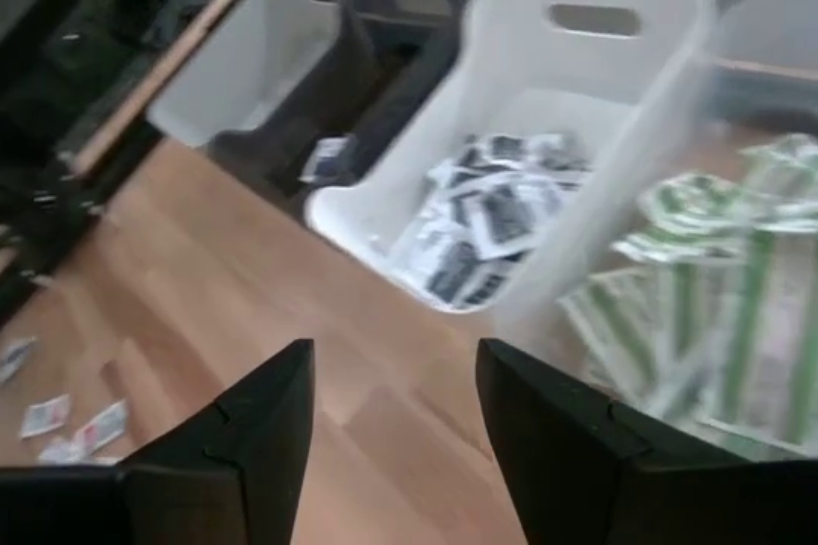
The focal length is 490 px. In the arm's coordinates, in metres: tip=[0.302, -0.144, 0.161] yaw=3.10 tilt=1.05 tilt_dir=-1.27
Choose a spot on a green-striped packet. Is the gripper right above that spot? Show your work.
Green-striped packet: at (773, 348)
Going straight down, the gripper lands at: (565, 485)
Gap right in the picture: about 0.090 m
Gap up in the picture: about 0.031 m
Picture right, in the arm's axes = (cos(yaw), sin(yaw)) = (cos(3.10), sin(3.10)) = (-0.999, 0.042)
Picture up, in the arm's axes = (-sin(yaw), cos(yaw)) = (-0.042, -0.999)
Move = gap right * picture right + gap up * picture up = 0.090 * (-0.999, 0.042) + 0.031 * (-0.042, -0.999) = (-0.091, -0.027) m
Goal = tip + move = (0.302, -0.144) + (-0.091, -0.027) = (0.211, -0.171) m
Length of the move = sqrt((-0.091)^2 + (-0.027)^2) = 0.095 m
Lined up (within 0.02 m)? 0.095 >= 0.02, so no
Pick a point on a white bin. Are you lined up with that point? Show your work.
White bin: at (544, 77)
Going straight down, the gripper lands at: (565, 485)
Gap right in the picture: about 0.050 m, ignoring height (the point only appears left of the landing spot because of the viewpoint)
Gap up in the picture: about 0.250 m
Picture right, in the arm's axes = (cos(yaw), sin(yaw)) = (cos(3.10), sin(3.10)) = (-0.999, 0.042)
Picture up, in the arm's axes = (-sin(yaw), cos(yaw)) = (-0.042, -0.999)
Move = gap right * picture right + gap up * picture up = 0.050 * (-0.999, 0.042) + 0.250 * (-0.042, -0.999) = (-0.060, -0.248) m
Goal = tip + move = (0.302, -0.144) + (-0.060, -0.248) = (0.242, -0.392) m
Length of the move = sqrt((-0.060)^2 + (-0.248)^2) = 0.255 m
Lined up (within 0.02 m)? 0.255 >= 0.02, so no
